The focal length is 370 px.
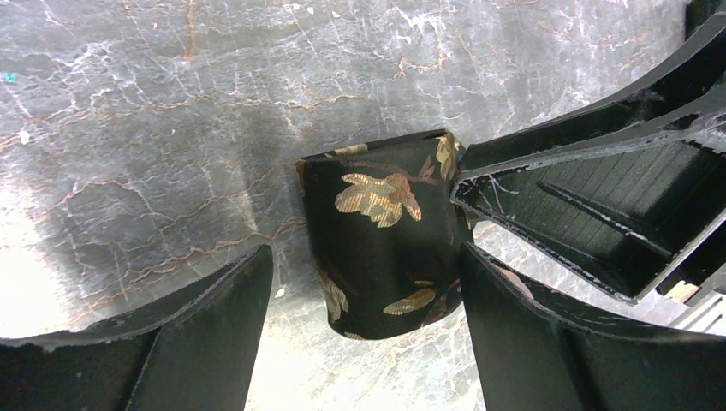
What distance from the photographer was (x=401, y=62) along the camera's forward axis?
20.5 centimetres

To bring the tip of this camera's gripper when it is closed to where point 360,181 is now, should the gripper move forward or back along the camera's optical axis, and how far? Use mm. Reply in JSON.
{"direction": "back", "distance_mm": 22}

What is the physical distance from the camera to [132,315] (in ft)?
0.27

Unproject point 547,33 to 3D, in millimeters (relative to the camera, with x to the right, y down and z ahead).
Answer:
(140, -136, 288)

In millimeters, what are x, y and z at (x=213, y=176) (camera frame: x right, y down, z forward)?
(-63, -12, 151)

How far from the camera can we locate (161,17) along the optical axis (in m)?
0.14

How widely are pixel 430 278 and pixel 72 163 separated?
13.1cm

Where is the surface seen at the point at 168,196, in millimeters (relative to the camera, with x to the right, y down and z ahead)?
(-77, -4, 142)

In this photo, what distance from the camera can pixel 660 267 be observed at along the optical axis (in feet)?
0.42

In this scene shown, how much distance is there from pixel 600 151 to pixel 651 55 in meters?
0.40

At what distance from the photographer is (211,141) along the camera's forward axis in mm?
150

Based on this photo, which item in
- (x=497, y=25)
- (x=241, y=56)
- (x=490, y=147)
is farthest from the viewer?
(x=497, y=25)

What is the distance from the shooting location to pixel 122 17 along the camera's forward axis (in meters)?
0.13

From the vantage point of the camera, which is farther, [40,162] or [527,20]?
[527,20]

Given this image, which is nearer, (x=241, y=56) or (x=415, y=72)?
(x=241, y=56)

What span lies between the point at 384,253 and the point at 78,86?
0.393 feet

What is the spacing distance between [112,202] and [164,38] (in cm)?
6.4

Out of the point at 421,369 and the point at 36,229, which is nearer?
the point at 36,229

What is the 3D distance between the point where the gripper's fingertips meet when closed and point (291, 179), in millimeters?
50

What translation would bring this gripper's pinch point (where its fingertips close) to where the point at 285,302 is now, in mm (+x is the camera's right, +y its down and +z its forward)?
(-37, 26, 22)

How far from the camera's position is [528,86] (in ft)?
0.91

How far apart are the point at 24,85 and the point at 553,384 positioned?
17.0cm

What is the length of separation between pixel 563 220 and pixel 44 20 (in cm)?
19.7

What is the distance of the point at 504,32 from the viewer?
258mm

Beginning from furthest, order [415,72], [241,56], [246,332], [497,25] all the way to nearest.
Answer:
[497,25] → [415,72] → [241,56] → [246,332]

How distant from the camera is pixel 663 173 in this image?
128 mm

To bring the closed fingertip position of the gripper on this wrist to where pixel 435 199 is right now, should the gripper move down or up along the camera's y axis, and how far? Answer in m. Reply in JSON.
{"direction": "up", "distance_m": 0.021}
